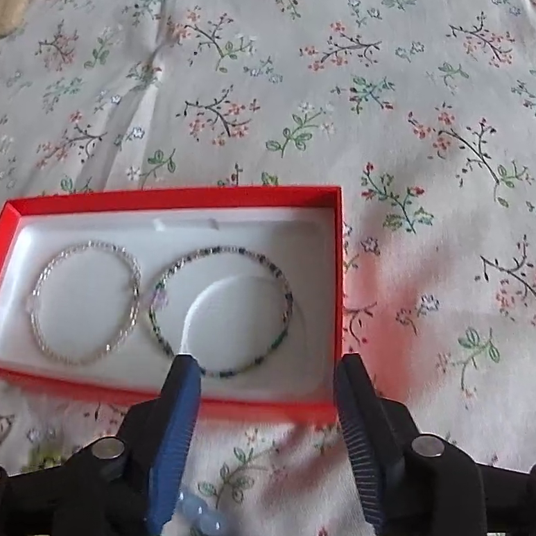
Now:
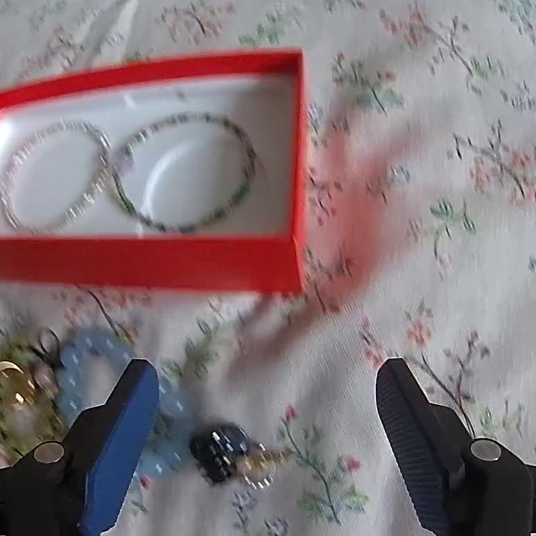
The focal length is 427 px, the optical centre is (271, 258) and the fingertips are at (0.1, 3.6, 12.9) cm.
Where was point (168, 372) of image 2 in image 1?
[204, 493]
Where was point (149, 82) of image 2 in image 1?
[180, 208]
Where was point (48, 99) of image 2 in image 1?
[73, 214]
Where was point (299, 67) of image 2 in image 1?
[338, 205]
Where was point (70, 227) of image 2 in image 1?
[105, 363]
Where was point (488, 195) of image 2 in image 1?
[512, 318]
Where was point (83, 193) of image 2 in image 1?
[118, 328]
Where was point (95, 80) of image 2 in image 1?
[123, 199]
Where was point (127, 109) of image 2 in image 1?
[157, 233]
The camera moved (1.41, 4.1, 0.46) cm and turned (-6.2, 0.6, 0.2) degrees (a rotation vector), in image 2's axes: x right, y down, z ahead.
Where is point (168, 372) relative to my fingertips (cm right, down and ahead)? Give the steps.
Same point in image 1: (204, 493)
Lens distortion: too large to triangulate
Depth by eye ≈ 18.4 cm
Right of the camera ≈ -4.7 cm
Down from the camera ≈ 5.1 cm
Offset = (right, down, depth) - fingertips = (-4.7, 5.1, 18.4) - (0.1, 3.6, 12.9) = (-4.8, 1.5, 5.5) cm
Between the fingers? no
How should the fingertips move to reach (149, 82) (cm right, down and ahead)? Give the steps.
Same point in image 1: (180, 208)
Lens distortion: too large to triangulate
Depth by eye ≈ 19.0 cm
Right of the camera ≈ -6.0 cm
Down from the camera ≈ -8.6 cm
Offset = (right, down, depth) - fingertips = (-6.0, -8.6, 19.0) - (0.1, 3.6, 12.9) = (-6.1, -12.2, 6.1) cm
Between the fingers? no
